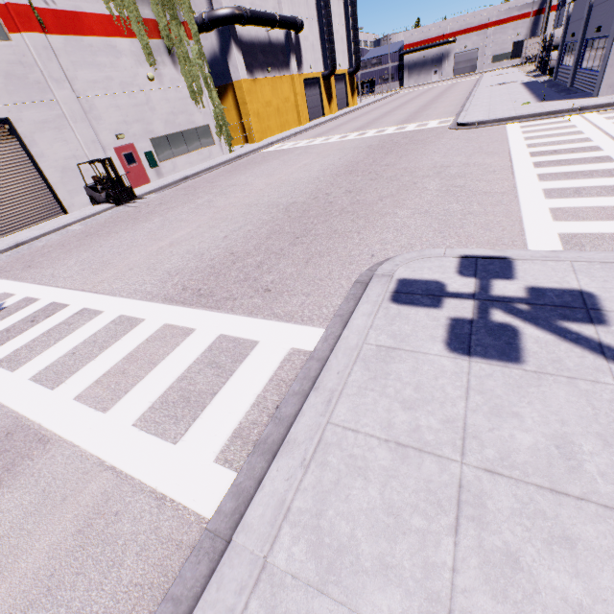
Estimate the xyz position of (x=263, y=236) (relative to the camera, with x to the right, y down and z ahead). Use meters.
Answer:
(-1.26, -2.03, 8.85)

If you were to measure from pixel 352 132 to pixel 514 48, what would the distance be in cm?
6352

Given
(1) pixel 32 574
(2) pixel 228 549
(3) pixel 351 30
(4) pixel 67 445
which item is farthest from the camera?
(3) pixel 351 30

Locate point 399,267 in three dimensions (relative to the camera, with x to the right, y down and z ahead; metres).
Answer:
(1.65, -0.71, 5.48)

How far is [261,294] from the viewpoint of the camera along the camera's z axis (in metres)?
6.16

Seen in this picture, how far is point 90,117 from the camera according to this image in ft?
55.3

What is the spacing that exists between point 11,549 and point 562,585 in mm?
4675

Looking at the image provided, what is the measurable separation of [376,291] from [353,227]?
12.0 ft

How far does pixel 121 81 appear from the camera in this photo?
18031mm

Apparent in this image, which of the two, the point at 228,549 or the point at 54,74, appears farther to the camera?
the point at 54,74

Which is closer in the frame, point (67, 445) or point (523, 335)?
point (523, 335)

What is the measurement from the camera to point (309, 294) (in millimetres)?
5824

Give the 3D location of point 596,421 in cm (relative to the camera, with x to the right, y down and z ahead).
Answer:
(255, 101, 270)

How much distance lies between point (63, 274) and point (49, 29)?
14587 mm

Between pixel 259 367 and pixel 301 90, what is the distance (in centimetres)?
4129

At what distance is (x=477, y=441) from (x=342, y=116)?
45251mm

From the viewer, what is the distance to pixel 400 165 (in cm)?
1273

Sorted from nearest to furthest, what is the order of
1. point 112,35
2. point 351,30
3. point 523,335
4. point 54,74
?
point 523,335
point 54,74
point 112,35
point 351,30

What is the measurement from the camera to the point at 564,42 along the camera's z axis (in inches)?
1000

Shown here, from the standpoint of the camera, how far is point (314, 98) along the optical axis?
130 ft

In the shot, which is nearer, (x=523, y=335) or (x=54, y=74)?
(x=523, y=335)

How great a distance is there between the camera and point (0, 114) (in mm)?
13703

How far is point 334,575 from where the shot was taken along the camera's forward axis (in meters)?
2.18
